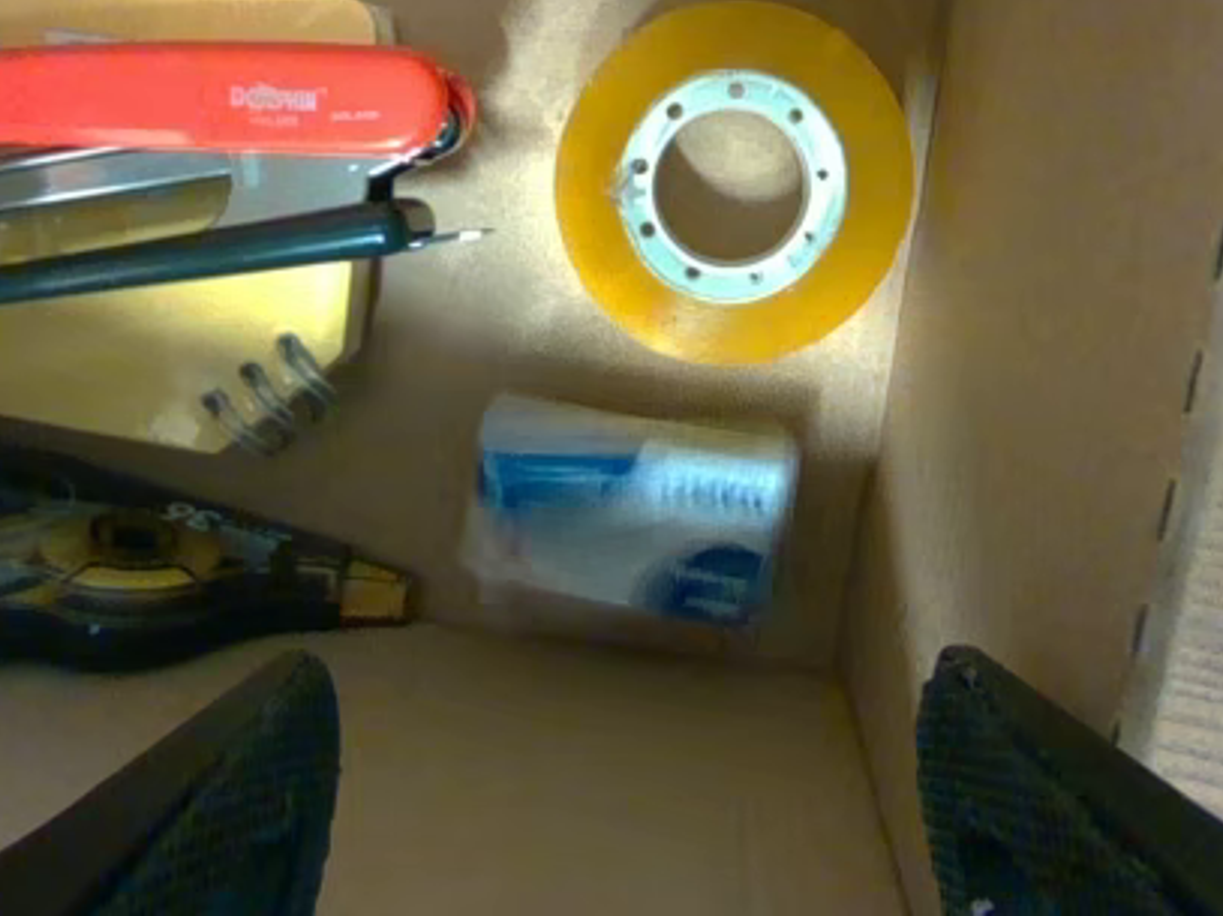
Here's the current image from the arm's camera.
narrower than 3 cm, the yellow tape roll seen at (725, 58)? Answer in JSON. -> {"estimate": false}
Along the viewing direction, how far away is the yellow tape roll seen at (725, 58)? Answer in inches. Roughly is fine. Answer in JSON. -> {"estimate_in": 6}
